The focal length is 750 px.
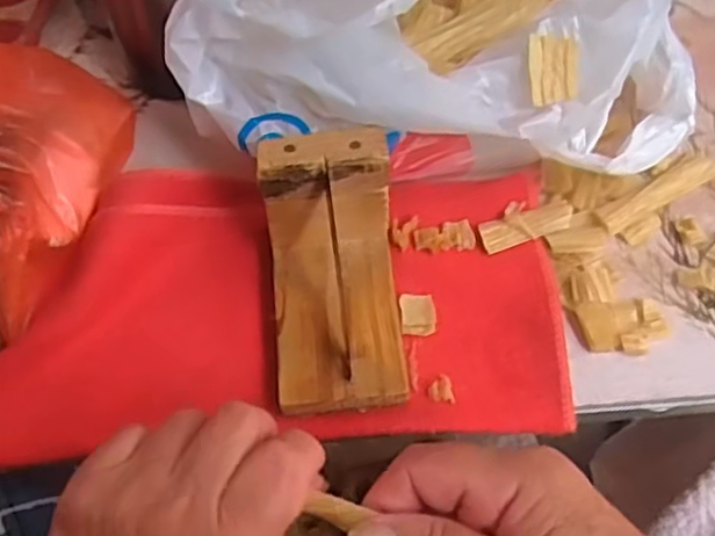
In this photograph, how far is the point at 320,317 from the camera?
365mm

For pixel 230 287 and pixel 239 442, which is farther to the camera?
pixel 230 287

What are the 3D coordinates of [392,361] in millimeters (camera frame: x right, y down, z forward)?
(17, 44, 355)

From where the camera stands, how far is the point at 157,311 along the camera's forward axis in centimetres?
38.1

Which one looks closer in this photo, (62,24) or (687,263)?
(687,263)

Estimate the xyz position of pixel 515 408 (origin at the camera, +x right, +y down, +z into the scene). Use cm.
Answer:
(7.4, 6.6, 35.4)

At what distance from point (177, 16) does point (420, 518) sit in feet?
0.857

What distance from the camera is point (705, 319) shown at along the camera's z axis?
38.3 centimetres

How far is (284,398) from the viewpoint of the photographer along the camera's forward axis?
34.6cm

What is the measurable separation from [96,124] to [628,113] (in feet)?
1.019

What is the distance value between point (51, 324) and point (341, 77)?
19.1 centimetres

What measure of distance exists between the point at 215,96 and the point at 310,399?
0.530ft

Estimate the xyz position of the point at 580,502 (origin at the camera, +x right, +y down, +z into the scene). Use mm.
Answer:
(68, 72, 232)

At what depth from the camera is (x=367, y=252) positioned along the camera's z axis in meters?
0.385

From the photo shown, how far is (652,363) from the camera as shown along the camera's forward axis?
364mm

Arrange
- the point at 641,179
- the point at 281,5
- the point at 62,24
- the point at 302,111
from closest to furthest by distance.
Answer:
1. the point at 281,5
2. the point at 302,111
3. the point at 641,179
4. the point at 62,24

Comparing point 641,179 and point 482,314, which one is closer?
point 482,314

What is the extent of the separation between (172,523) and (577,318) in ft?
0.724

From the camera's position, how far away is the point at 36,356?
0.370 m

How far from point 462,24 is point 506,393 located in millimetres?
188

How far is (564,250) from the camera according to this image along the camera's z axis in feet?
1.313

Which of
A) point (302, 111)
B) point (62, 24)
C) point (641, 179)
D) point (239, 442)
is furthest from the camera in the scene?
point (62, 24)

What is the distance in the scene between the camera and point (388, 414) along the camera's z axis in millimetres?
355
